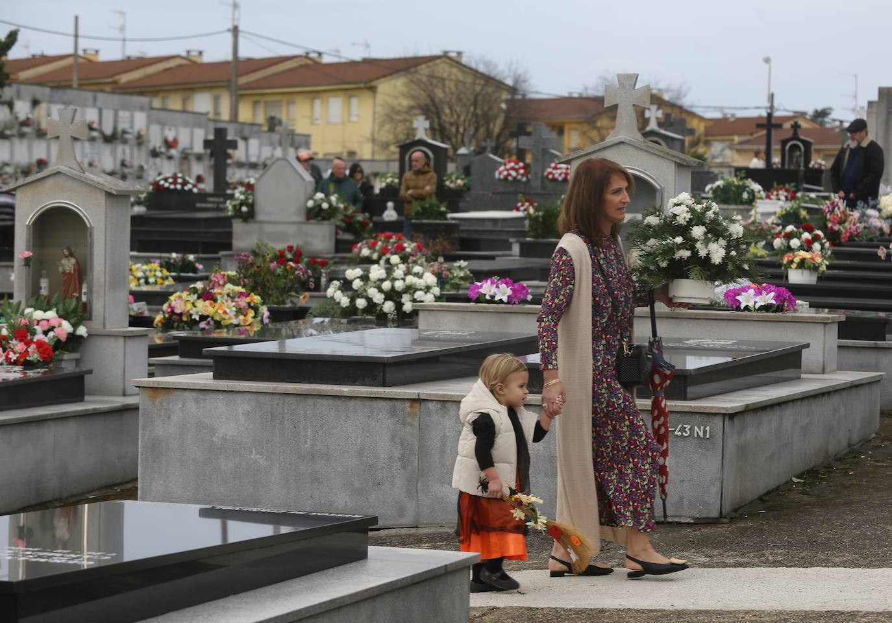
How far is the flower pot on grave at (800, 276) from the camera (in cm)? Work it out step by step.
Edge pixels: (787, 275), (818, 276)
True span ≈ 32.4 cm
Span in pixels = √((818 - 787)² + (276 - 275)²) = 31 px
Focal length ≈ 1350 px
Distance = focal length × true span / span in pixels = 1350 × 32.4 / 31 = 1411.0 cm
